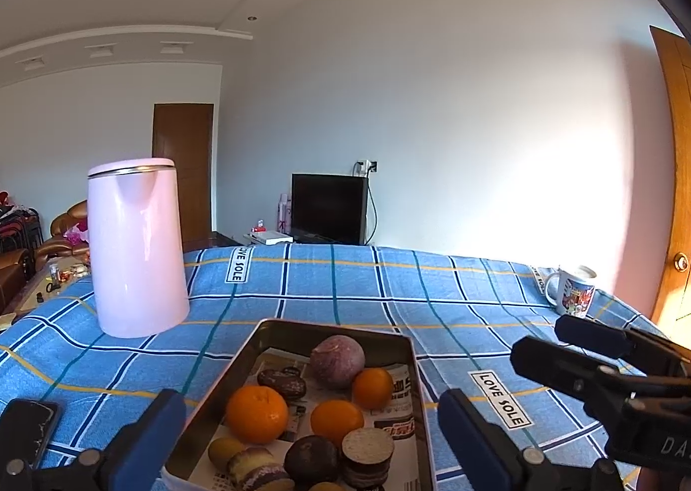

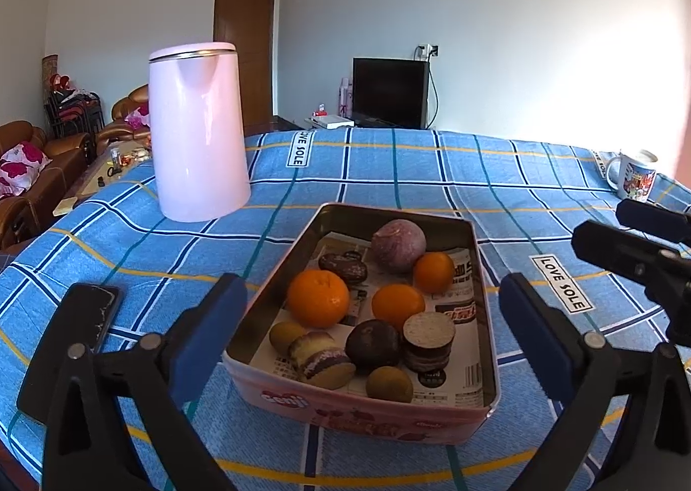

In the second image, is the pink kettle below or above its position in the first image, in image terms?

Above

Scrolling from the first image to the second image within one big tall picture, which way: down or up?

Down

